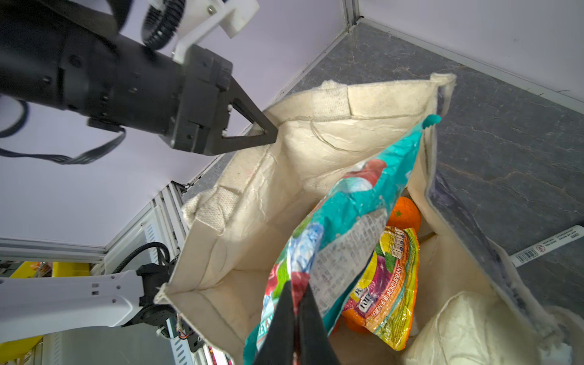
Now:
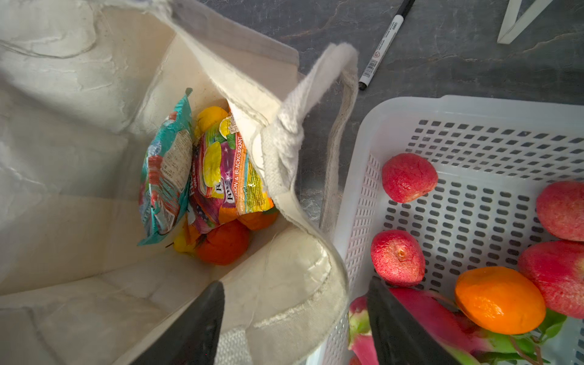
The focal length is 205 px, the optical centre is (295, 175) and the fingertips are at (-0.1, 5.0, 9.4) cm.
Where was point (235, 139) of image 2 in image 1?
[395, 264]
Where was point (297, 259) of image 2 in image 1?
out of view
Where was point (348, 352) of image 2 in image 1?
out of view
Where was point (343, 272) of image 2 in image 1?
out of view
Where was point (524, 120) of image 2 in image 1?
out of view
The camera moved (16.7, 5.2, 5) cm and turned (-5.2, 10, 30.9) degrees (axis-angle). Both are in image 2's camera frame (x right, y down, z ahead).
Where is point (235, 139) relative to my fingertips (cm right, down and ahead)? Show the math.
Same point in image 1: (395, 264)
Lens distortion: small
Without the rotation = (395, 264) rotated by (5.2, -10, -30.9) degrees = (377, 189)
Shift in x = 377 - 235 = 142 px
Pixels from centre = 377 - 295 = 82 px
Depth = (focal length * move right - pixels from centre * move ahead) / shift = (205 * 16.7 - 82 * 5) / 142 = (3423.5 - 410) / 142 = 3013.5 / 142 = 21.2 cm
Right of the camera ≈ -6.2 cm
Down from the camera ≈ -3.5 cm
Offset = (right, down, depth) - fingertips = (-6.2, -3.5, 21.2) - (-0.1, 5.0, 9.4) = (-6.1, -8.5, 11.8) cm
Is that point where the fingertips would close? no
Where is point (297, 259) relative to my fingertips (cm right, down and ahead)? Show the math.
Same point in image 1: out of view, so can't triangulate
Depth ≈ 15.2 cm
Right of the camera ≈ 0.1 cm
Down from the camera ≈ 5.9 cm
Offset = (right, down, depth) - fingertips = (0.1, 5.9, 15.2) - (-0.1, 5.0, 9.4) = (0.2, 0.9, 5.8) cm
Is that point where the fingertips would close? no
